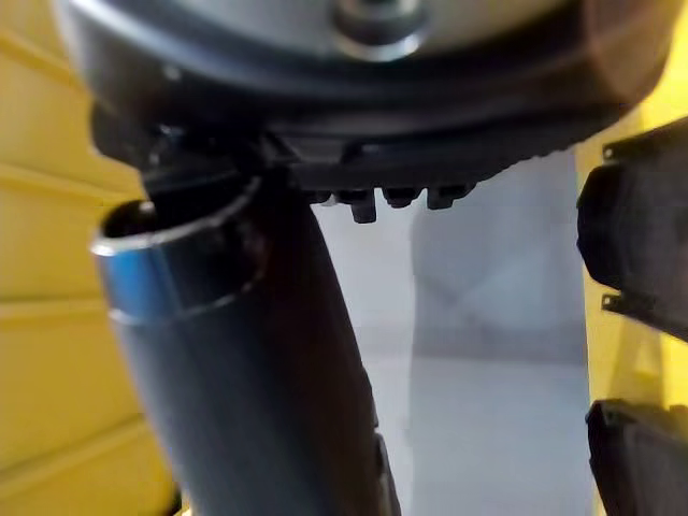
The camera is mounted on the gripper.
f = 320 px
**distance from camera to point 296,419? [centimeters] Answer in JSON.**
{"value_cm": 5}

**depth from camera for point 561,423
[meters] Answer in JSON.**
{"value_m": 0.14}

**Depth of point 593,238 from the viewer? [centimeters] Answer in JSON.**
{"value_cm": 11}

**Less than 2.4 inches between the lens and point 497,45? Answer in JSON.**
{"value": true}

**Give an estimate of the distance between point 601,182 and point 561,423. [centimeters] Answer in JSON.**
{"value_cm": 10}

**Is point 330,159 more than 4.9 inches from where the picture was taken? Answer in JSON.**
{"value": false}

